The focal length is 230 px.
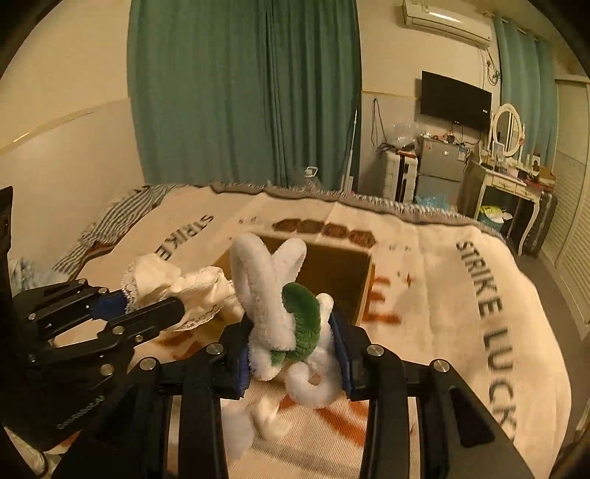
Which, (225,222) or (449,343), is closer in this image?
(449,343)

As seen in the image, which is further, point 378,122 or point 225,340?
point 378,122

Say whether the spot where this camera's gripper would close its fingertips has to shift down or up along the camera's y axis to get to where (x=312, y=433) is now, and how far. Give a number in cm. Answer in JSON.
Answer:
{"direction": "down", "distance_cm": 19.1}

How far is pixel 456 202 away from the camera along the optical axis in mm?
1540

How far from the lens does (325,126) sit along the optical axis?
1951mm

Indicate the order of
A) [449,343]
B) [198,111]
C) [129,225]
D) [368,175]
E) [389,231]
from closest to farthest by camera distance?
1. [449,343]
2. [389,231]
3. [129,225]
4. [198,111]
5. [368,175]

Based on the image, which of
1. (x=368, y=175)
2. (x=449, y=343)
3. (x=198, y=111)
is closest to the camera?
(x=449, y=343)

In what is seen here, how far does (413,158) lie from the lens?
1.45 metres

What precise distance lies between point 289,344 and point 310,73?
2.34m

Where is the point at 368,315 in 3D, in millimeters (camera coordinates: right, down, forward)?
(125, 115, 360)

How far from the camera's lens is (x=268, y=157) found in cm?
217.9

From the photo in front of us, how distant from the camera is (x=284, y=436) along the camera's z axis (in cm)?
20.8

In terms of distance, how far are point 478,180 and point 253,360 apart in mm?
2108

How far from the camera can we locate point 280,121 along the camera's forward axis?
2.01m

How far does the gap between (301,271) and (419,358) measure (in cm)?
24.1

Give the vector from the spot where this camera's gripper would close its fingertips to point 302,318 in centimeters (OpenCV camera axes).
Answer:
(0.2, -0.8, -4.2)

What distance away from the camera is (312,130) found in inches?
79.74

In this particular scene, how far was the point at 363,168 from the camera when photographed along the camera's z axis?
2.02 m

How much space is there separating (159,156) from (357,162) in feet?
5.59

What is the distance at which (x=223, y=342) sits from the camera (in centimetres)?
8.2

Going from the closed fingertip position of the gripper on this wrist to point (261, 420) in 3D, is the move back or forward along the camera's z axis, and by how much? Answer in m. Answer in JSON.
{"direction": "forward", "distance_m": 0.081}

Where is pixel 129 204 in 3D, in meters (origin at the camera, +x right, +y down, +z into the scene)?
(-0.666, -0.175, 0.730)

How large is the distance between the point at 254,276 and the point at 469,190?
2237 mm

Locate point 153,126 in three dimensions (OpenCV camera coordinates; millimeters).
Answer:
(-749, -641, 911)

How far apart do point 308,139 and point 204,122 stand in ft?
3.68

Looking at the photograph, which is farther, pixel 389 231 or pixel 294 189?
pixel 294 189

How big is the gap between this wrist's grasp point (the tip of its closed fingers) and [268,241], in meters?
0.26
